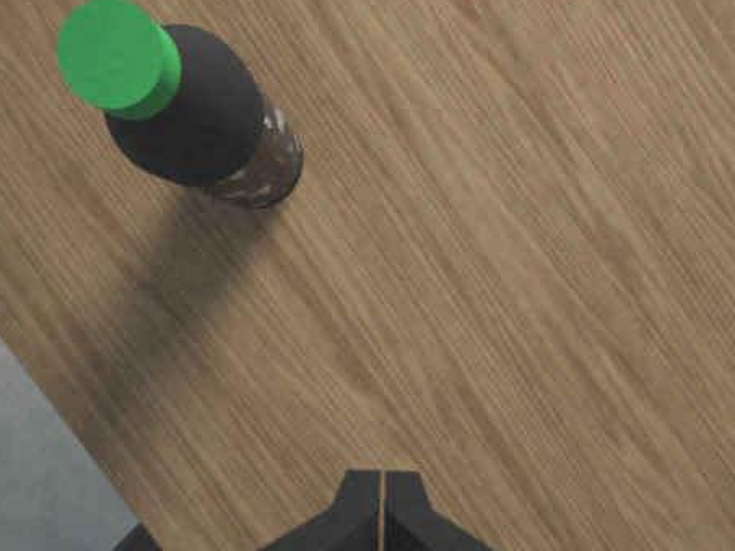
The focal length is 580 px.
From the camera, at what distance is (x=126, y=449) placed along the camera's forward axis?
1.131 feet

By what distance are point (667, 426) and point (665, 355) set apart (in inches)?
1.68

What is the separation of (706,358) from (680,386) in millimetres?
22

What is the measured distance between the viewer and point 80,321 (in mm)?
344

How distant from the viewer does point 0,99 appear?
1.126 feet

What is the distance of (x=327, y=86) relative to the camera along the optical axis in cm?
33.5

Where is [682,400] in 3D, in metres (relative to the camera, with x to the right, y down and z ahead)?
(0.184, 0.074, 0.329)

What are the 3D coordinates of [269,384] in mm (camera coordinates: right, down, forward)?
(-57, 65, 340)

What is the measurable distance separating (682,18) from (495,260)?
16.6cm

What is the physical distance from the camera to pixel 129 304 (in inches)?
13.49

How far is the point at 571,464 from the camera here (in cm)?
33.3

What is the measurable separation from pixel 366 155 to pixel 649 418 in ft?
0.74

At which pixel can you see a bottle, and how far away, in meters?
(179, 104), 0.189 meters

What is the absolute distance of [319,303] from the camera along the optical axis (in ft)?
1.11

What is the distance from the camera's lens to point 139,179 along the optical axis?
1.118ft
